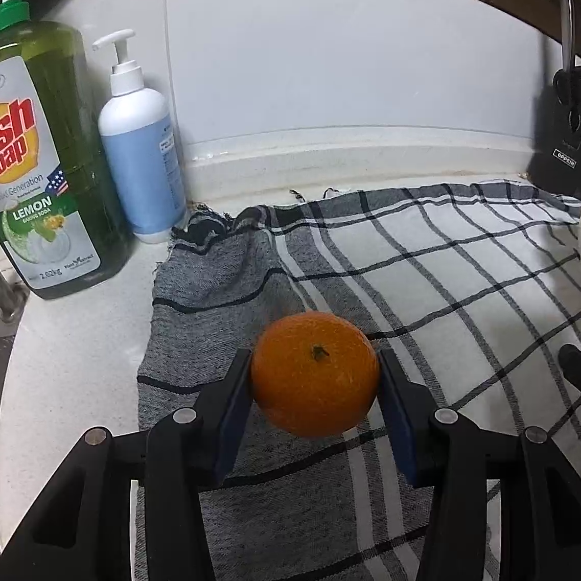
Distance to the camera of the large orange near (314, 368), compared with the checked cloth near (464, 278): closer.
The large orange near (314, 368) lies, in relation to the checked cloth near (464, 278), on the left side of it in the image.
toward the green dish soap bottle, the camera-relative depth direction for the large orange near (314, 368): farther
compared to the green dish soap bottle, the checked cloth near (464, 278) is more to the right in this shot.
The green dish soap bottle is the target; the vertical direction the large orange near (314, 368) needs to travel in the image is up.
